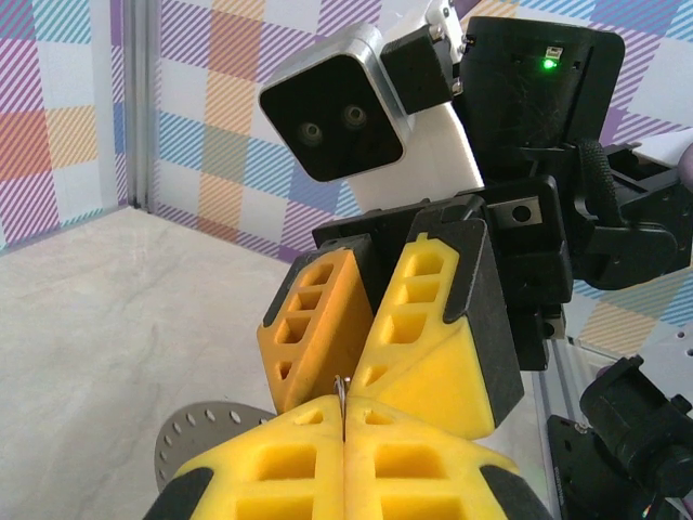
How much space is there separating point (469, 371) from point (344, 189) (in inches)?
24.65

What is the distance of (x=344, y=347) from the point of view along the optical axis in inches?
5.24

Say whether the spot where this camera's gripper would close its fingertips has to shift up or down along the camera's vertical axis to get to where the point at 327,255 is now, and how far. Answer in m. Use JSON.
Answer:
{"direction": "up", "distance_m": 0.037}

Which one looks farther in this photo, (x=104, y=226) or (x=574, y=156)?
(x=104, y=226)

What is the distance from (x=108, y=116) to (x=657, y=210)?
0.77m

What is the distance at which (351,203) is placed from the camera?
0.71m

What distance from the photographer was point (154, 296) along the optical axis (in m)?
0.55

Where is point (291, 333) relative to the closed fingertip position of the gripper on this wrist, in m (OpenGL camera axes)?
(-0.016, 0.013, -0.041)

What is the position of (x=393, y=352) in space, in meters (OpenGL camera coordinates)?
(0.013, -0.022, -0.103)

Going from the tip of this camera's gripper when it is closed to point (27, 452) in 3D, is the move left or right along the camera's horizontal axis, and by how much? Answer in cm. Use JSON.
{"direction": "left", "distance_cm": 25.4}

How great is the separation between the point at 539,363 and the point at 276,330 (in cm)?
9.5

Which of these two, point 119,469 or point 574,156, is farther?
point 119,469

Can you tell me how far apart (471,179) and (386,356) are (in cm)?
8.5

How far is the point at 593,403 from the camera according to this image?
372mm

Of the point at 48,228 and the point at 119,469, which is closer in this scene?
the point at 119,469

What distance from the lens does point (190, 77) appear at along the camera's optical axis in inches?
28.07

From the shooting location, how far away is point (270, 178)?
743mm

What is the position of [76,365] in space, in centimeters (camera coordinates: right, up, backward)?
(-26.7, -10.5, -42.6)

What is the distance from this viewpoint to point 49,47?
0.57m

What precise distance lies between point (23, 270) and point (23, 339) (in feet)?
0.46

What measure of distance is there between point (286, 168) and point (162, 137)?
0.806ft

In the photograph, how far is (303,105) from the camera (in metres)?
0.14

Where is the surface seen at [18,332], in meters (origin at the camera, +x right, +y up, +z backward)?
(-0.341, -0.075, -0.447)

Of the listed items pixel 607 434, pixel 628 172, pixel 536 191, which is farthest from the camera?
pixel 607 434

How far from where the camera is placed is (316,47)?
0.14 metres

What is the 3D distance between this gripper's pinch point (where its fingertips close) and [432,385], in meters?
0.02

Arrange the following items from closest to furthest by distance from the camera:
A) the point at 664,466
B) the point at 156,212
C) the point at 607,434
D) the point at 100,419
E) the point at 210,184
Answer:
the point at 664,466 < the point at 607,434 < the point at 100,419 < the point at 210,184 < the point at 156,212
